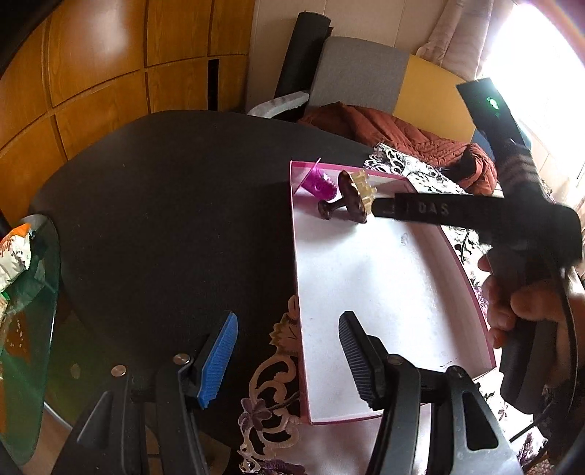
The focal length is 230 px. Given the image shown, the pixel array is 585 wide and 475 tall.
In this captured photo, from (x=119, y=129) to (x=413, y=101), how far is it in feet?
3.541

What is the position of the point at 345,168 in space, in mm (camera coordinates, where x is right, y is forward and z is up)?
(83, 298, 124)

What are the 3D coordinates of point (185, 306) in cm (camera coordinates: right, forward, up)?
(-8.8, 17.7, -4.4)

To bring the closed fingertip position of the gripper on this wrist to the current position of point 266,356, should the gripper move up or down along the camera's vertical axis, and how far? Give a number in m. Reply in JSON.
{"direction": "down", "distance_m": 0.041}

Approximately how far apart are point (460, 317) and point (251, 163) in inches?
13.98

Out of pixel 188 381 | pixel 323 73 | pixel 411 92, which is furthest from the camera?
pixel 323 73

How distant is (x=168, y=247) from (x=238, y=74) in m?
1.275

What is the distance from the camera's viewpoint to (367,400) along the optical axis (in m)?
0.066

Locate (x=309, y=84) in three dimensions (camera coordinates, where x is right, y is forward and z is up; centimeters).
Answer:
(10.3, 83.0, 80.3)

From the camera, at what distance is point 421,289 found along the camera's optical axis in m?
0.208

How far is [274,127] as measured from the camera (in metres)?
0.446

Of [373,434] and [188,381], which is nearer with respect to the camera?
[188,381]

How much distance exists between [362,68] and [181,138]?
820 millimetres

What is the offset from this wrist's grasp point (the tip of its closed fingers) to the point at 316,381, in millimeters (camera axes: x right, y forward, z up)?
(22, 17, -59)

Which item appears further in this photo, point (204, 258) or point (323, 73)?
point (323, 73)

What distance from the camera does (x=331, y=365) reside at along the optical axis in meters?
0.156

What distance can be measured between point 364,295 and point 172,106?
3.334ft

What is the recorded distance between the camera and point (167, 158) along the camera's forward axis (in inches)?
13.04

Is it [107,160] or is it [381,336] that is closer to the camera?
[381,336]

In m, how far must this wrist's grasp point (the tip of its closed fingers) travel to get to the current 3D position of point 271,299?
0.062

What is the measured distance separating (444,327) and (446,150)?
71.4 cm

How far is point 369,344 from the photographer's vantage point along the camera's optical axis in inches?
3.35

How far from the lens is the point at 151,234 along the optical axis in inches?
8.81

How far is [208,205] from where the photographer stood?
10.25 inches

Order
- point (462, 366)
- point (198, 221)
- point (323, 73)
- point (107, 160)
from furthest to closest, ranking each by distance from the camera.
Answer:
point (323, 73) → point (107, 160) → point (198, 221) → point (462, 366)

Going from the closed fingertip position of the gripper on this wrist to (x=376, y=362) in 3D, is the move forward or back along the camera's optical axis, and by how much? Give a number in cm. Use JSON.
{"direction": "back", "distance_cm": 5.6}

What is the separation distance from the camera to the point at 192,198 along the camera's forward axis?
267mm
